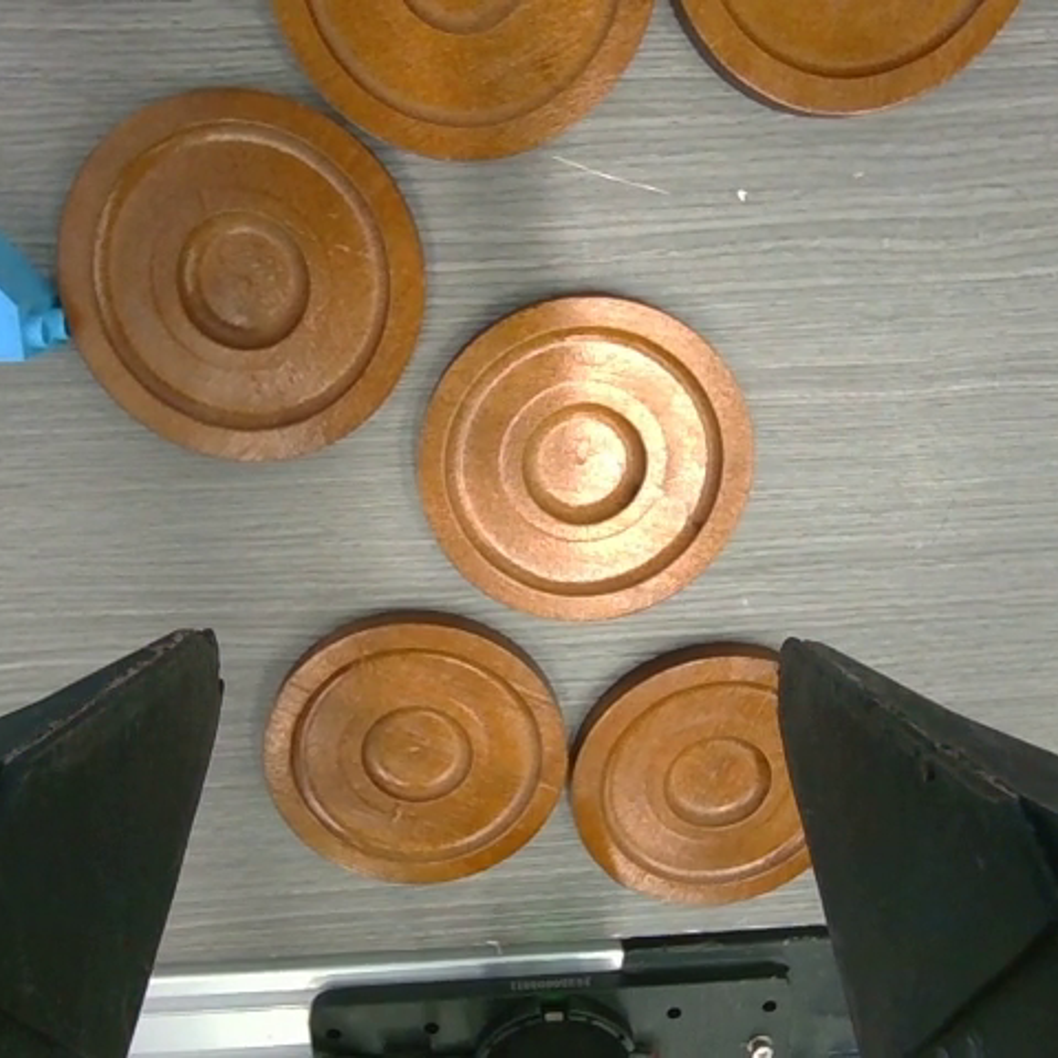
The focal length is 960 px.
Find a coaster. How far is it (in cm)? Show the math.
Position in the image: (241, 281)
Edge pixels: (241, 91), (241, 459)
Apparent size = 459 - 91 = 368 px
Real size ≈ 10.8 cm
Distance = focal length * real size / apparent size = 960 * 10.8 / 368 = 28.2 cm
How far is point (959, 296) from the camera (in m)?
0.307
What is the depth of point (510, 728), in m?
0.345
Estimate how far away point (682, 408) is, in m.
0.307
